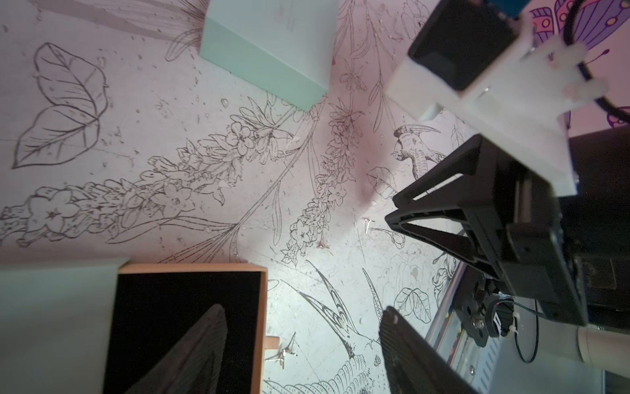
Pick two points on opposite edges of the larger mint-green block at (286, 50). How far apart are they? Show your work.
Physical size: about 9.5 cm
Edge pixels: (202, 40), (332, 56)
Apparent size = sqrt((332 - 202)^2 + (56 - 40)^2) = 131 px
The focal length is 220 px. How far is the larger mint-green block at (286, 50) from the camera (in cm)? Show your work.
Distance = focal length * physical size / apparent size = 220 * 9.5 / 131 = 16.0 cm
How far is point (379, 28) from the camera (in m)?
0.28
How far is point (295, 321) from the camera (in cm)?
16.9
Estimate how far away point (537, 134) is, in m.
0.10
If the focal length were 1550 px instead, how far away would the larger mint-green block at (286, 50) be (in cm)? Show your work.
Distance = focal length * physical size / apparent size = 1550 * 9.5 / 131 = 112.4 cm
